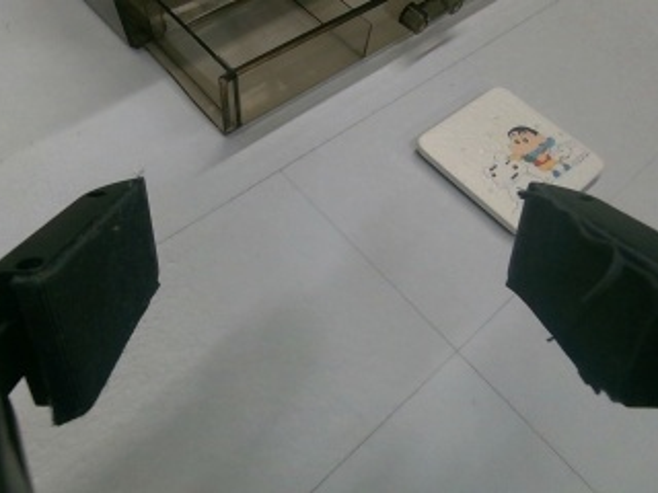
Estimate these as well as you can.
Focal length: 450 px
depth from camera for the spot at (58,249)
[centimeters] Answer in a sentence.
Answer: It's 6.7 cm away.
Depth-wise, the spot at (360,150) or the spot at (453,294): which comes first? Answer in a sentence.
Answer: The spot at (453,294) is nearer.
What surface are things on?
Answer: A flat, white surface with thin lines.
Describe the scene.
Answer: Two dark gripper fingers reach in from the left and right over a white surface marked with thin lines. A pale square coaster with a cartoon figure lies near the right finger, and part of a translucent brownish container is visible at the top. Nothing is held between the fingers.
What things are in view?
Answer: A translucent brownish container, a pale square coaster with a cartoon figure, and two dark gripper fingers.
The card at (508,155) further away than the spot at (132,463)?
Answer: Yes.
